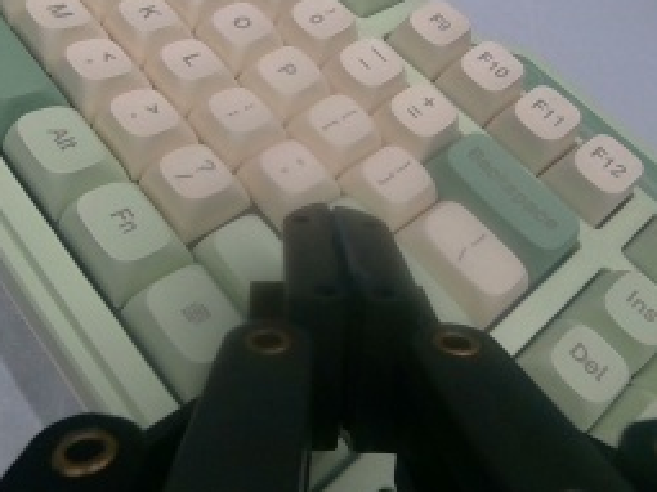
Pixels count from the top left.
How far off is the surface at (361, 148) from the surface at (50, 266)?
I get 0.072 m.
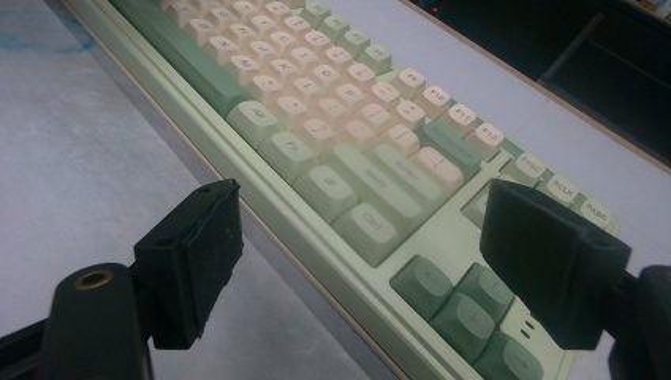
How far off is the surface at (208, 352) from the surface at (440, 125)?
I get 0.151 m.
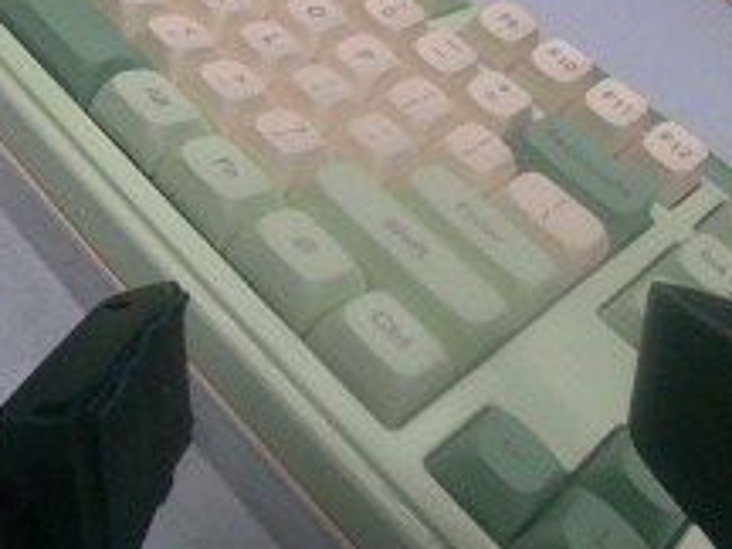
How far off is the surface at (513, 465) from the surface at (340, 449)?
I get 0.028 m.
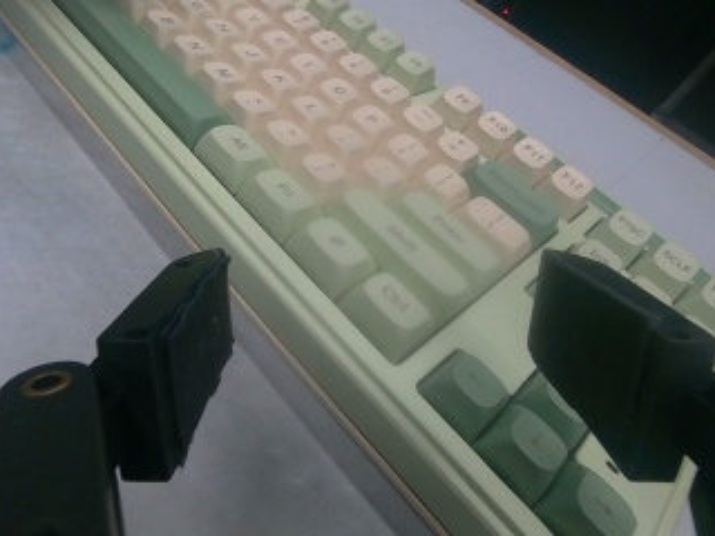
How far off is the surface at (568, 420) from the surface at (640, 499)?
I get 0.022 m.
